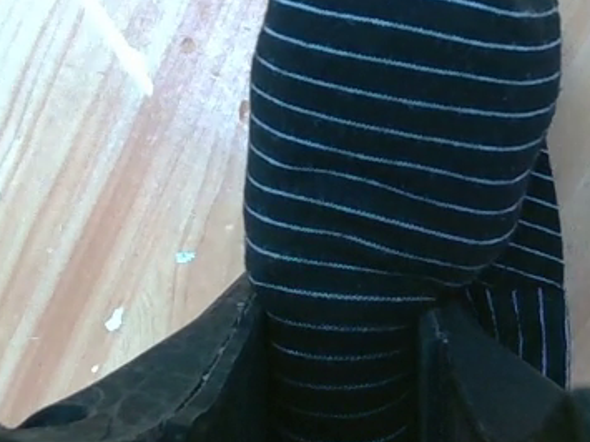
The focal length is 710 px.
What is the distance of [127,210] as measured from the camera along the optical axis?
0.169 meters

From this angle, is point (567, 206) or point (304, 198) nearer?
point (304, 198)

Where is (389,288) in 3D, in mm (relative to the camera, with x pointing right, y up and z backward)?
(15, -11, -113)

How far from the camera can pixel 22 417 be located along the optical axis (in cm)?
19.8

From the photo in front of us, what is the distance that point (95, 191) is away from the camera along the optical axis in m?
0.169

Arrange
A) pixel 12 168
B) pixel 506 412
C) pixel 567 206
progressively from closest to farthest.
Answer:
pixel 506 412 → pixel 567 206 → pixel 12 168

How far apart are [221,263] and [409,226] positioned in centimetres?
6.9

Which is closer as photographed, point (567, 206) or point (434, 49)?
point (434, 49)

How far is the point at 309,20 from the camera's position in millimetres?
102

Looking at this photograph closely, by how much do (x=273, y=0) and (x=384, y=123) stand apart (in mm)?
24

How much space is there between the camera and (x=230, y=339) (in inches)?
4.29

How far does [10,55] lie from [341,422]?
0.107 meters

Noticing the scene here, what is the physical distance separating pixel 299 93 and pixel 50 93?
80 millimetres

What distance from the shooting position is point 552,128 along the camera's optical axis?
0.142m

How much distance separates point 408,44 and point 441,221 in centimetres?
2.8

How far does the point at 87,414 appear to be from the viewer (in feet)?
0.265

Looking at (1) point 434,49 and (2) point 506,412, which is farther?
(1) point 434,49

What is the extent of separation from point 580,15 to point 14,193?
0.433 feet

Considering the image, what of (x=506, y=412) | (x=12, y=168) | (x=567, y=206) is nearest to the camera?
(x=506, y=412)

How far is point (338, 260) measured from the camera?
113 millimetres

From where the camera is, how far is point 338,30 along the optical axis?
102 mm

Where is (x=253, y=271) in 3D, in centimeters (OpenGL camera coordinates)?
(-0.6, -0.8, -11.9)

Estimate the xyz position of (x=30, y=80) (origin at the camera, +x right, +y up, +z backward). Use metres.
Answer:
(-0.057, 0.031, -0.163)
